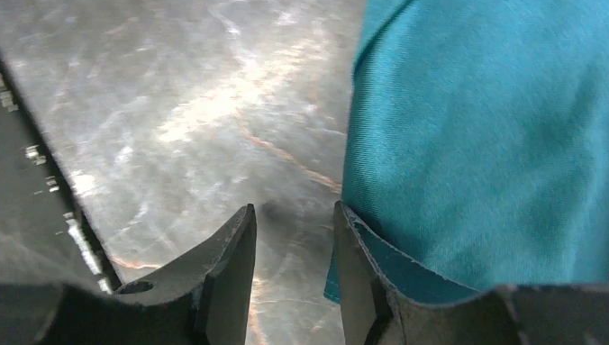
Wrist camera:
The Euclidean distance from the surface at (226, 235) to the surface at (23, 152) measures 5 in.
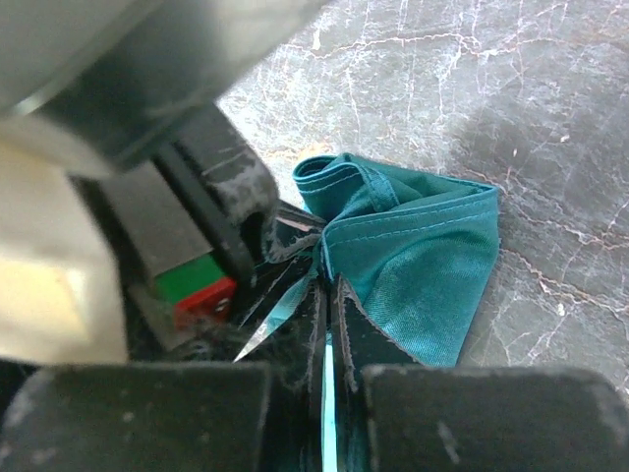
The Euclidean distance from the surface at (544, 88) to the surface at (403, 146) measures 2 in.
